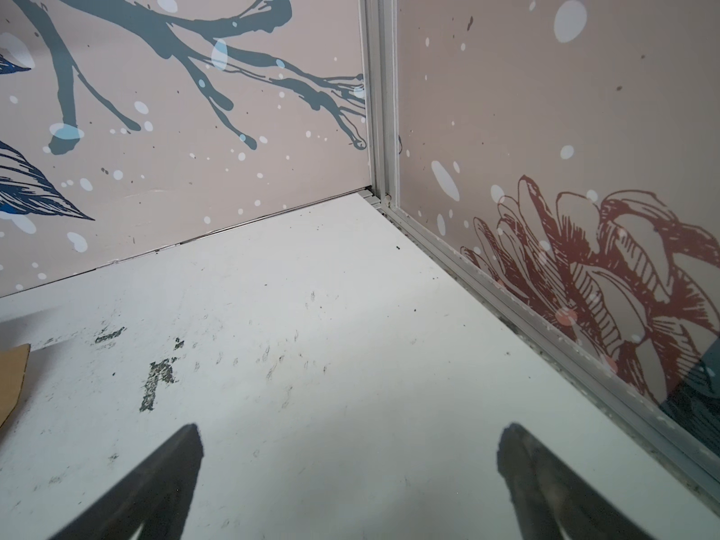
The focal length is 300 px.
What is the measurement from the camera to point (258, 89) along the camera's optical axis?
16.02 inches

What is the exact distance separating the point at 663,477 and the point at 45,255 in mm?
642

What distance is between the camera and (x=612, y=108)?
0.209 meters

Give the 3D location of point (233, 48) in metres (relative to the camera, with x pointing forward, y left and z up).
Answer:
(0.375, 0.160, 0.262)

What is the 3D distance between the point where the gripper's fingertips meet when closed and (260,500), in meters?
0.128

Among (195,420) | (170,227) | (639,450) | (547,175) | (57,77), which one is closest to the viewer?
(639,450)

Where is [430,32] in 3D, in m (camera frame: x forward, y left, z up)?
(0.341, -0.079, 0.251)

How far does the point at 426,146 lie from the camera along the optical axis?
0.415m

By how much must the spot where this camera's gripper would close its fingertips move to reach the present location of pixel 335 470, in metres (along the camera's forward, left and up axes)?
(0.094, 0.012, -0.067)

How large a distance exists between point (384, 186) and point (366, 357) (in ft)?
1.126

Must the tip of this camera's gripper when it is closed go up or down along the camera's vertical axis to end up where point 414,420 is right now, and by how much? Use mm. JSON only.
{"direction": "down", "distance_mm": 47}

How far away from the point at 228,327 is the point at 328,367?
111mm

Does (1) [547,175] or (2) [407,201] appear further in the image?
(2) [407,201]

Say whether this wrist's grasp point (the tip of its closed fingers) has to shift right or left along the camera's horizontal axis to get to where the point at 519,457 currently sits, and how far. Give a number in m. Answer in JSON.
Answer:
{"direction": "right", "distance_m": 0.048}

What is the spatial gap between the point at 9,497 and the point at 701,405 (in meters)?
0.468

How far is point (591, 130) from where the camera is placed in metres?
0.224

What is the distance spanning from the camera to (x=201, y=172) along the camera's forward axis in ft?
1.403

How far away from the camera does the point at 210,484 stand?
0.188 meters

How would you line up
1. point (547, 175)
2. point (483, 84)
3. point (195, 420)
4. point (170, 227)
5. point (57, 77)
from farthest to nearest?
point (170, 227) > point (57, 77) > point (483, 84) > point (547, 175) > point (195, 420)

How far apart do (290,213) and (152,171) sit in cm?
19.0

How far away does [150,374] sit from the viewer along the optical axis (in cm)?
25.5

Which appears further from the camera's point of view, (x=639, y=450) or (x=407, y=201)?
(x=407, y=201)

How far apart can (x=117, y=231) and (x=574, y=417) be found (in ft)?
1.791

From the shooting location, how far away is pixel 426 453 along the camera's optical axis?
193 mm

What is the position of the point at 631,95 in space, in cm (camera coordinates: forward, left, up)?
(19.8, -17.4, 10.5)

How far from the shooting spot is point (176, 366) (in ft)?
0.848

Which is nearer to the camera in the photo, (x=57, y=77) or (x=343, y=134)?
(x=57, y=77)
